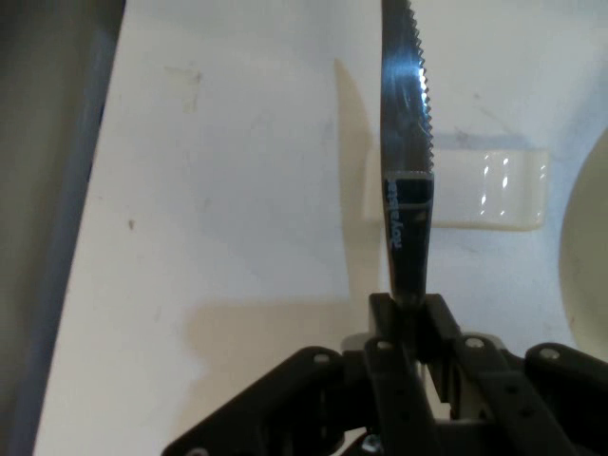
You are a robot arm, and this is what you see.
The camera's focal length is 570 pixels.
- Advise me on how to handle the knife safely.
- Hold it firmly by the handle and keep the blade pointed away from people.
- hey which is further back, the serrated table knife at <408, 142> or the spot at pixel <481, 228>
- the spot at pixel <481, 228>
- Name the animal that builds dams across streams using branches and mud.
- The beaver builds dams across streams using branches and mud.
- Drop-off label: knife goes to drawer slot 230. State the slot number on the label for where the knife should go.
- The knife should go to slot 230.
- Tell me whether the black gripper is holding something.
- Yes, it is.
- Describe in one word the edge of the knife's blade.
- Serrated
